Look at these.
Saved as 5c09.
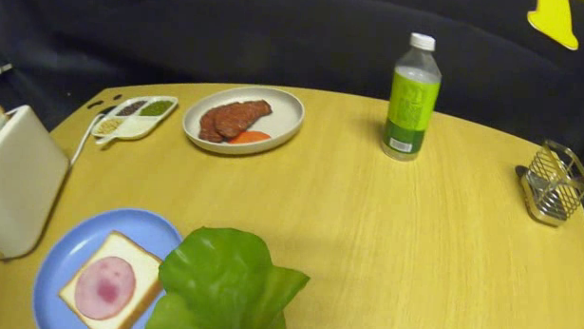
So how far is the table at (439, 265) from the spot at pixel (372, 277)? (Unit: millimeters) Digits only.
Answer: 82
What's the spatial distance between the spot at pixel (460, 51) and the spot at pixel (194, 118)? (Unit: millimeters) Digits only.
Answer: 544
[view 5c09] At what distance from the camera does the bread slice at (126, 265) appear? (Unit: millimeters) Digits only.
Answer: 263
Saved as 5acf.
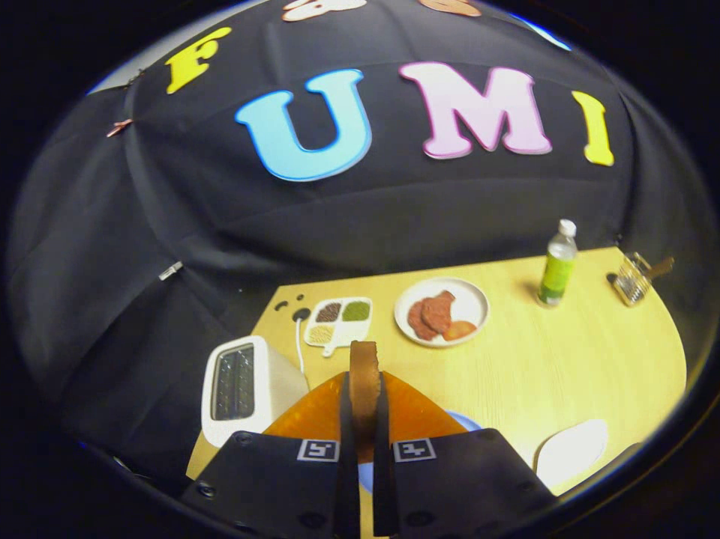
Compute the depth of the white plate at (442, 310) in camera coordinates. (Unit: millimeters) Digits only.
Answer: 477
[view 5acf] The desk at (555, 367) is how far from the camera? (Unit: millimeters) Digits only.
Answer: 296
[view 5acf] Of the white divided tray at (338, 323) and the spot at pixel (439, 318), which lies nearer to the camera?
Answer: spot at pixel (439, 318)
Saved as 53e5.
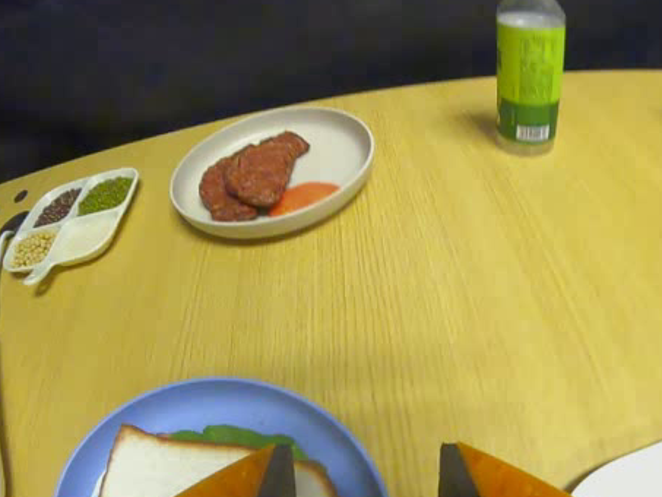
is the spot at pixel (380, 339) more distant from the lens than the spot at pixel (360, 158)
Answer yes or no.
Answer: No.
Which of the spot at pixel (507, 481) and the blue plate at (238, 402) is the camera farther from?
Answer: blue plate at (238, 402)
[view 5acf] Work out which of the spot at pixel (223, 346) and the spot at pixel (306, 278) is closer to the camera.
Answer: spot at pixel (223, 346)
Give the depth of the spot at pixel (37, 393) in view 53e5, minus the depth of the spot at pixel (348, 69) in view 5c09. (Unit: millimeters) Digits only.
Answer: -325
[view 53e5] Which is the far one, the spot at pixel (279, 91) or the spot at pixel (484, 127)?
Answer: spot at pixel (279, 91)
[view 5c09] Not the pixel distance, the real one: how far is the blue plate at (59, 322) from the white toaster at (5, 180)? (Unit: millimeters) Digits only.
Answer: 225
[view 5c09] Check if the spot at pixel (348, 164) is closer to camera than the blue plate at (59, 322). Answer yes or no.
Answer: No.
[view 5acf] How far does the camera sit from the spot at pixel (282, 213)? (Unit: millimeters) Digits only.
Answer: 645
